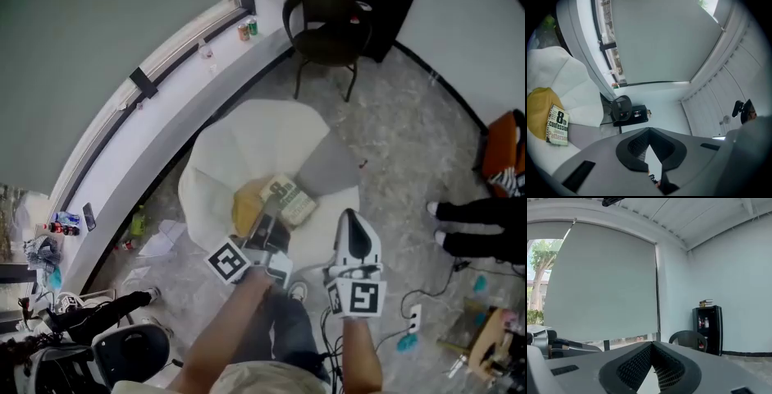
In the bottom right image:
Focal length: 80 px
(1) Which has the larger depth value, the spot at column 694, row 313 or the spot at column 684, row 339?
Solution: The spot at column 694, row 313.
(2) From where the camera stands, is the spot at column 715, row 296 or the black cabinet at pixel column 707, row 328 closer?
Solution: The black cabinet at pixel column 707, row 328.
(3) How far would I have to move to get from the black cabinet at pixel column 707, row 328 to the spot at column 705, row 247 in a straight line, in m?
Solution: Approx. 2.10 m.
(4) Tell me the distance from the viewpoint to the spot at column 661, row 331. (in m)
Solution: Approx. 1.47 m.
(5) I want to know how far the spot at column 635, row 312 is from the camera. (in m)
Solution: Approx. 1.33 m.
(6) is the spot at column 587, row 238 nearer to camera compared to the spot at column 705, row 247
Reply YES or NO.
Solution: YES.
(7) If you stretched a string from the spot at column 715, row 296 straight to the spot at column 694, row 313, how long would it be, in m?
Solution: Approx. 0.74 m.
